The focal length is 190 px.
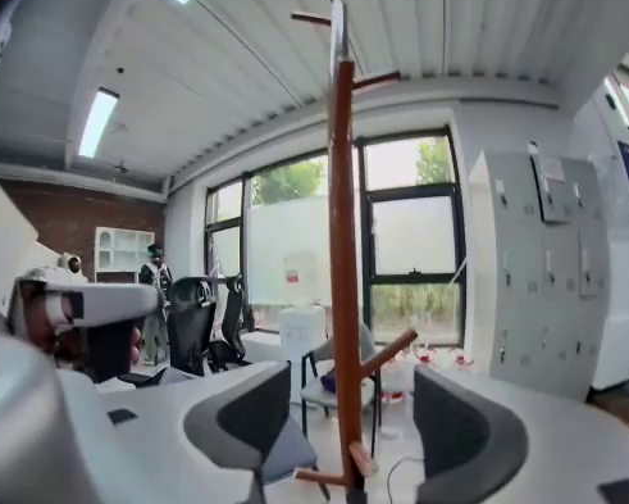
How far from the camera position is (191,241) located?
2.876 meters

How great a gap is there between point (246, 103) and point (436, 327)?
3.059 meters

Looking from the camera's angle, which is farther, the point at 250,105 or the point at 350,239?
the point at 250,105

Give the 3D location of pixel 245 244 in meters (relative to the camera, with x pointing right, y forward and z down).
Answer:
(-0.957, 2.674, -0.112)

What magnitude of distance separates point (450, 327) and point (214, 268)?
3.351 metres

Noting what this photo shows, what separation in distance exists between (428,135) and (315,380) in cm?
247.7

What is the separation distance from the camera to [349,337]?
0.638ft

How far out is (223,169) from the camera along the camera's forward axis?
264.0 cm

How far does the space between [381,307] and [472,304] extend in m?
0.880

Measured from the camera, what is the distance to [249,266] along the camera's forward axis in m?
2.680

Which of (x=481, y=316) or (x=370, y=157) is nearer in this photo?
(x=481, y=316)

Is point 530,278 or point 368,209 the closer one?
point 530,278

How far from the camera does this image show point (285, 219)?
95.54 inches

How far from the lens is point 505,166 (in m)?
0.754

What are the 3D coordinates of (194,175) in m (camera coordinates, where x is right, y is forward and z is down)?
(-1.931, 2.847, -1.219)

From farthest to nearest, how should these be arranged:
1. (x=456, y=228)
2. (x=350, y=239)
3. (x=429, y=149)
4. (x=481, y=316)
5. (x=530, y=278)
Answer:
(x=429, y=149)
(x=456, y=228)
(x=481, y=316)
(x=530, y=278)
(x=350, y=239)

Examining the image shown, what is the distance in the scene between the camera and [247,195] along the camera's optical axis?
273.0 centimetres

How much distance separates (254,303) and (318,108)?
248.5cm

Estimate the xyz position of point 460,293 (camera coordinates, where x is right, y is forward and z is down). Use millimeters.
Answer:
(1341, 1436, 368)

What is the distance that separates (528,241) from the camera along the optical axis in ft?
2.215

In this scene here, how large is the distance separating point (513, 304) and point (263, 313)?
2652 mm

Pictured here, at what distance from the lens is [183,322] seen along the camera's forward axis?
38.20 inches

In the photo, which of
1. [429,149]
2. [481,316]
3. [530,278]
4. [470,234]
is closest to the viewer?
[530,278]
